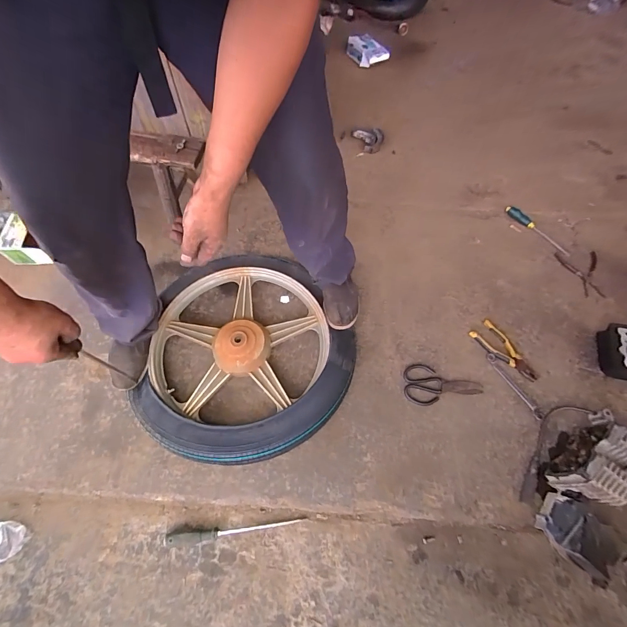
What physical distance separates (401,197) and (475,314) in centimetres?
51.5

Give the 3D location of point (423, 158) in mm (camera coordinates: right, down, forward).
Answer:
(452, -635, 1344)

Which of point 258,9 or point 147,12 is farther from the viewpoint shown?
point 147,12

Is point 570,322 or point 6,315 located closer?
point 6,315

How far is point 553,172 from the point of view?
53.36 inches

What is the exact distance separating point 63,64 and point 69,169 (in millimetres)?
117

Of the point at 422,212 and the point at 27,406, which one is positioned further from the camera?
the point at 422,212

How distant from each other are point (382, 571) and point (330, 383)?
1.364ft

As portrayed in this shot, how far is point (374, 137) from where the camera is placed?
1292 millimetres

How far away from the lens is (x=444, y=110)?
5.220 ft

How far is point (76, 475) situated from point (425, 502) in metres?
0.823

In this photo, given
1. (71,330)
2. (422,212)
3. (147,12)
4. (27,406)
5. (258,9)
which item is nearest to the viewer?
(258,9)

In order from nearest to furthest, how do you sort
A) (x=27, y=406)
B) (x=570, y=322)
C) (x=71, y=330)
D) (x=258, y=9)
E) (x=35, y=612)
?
(x=258, y=9) → (x=71, y=330) → (x=35, y=612) → (x=27, y=406) → (x=570, y=322)

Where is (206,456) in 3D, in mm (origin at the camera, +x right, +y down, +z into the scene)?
(-238, 317, 721)

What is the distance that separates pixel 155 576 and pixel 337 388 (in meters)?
0.566

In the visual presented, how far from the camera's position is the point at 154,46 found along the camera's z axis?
0.401 meters

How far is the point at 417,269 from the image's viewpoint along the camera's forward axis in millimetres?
1062

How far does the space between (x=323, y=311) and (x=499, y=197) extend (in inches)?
32.14

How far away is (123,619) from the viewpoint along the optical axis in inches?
26.31

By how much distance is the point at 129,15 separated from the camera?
0.368 metres

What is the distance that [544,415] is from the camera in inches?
32.89

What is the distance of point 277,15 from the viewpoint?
1.094 feet

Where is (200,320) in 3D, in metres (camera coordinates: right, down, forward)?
(-0.335, 0.022, 0.958)
